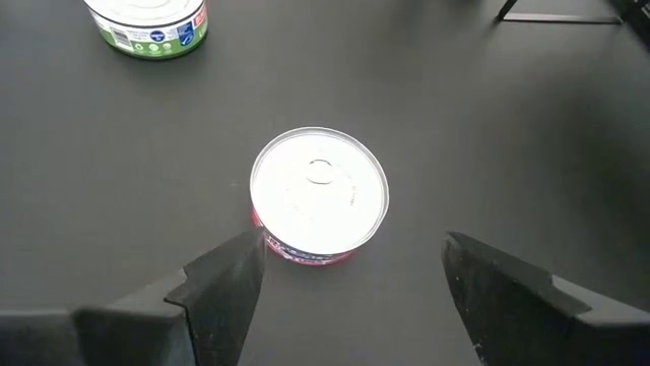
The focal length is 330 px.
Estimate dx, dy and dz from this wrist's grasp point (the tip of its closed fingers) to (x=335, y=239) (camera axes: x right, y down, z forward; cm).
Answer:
(-0.6, 1.2, 7.8)

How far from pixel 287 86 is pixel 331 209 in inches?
5.08

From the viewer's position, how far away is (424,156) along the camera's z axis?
0.887 ft

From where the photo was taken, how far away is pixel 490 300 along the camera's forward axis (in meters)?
0.081

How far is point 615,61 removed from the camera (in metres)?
0.395

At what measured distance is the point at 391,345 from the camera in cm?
20.0

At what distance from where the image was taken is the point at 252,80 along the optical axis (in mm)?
270

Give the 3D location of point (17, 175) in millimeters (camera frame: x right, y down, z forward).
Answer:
(-190, -6, 201)

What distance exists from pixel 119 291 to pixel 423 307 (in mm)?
183

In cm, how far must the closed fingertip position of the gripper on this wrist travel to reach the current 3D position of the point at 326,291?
10.9

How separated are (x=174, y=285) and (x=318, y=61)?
264 mm

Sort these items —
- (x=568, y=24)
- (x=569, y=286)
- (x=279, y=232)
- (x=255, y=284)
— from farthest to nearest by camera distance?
(x=568, y=24), (x=279, y=232), (x=255, y=284), (x=569, y=286)

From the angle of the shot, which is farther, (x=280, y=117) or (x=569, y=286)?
(x=280, y=117)

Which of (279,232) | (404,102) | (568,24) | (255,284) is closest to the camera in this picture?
(255,284)

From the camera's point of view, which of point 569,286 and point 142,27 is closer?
point 569,286

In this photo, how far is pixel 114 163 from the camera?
0.216m

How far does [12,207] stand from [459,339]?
28.3 centimetres

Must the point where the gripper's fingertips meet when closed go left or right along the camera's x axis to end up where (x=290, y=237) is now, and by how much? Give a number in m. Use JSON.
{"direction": "left", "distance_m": 0.031}

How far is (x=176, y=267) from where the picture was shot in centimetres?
19.5

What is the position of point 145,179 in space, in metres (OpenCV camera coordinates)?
(-0.119, -0.004, 0.216)

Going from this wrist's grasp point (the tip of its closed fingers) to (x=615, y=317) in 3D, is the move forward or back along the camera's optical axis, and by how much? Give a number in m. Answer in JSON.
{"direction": "back", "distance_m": 0.054}

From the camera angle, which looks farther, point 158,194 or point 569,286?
point 158,194

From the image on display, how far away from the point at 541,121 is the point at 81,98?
394 mm

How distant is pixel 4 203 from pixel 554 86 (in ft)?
1.552

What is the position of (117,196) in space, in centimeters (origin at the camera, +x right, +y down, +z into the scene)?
(-13.2, 0.7, 20.7)

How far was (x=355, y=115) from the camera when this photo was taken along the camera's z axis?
275mm

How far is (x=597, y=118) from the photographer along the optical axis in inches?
13.34
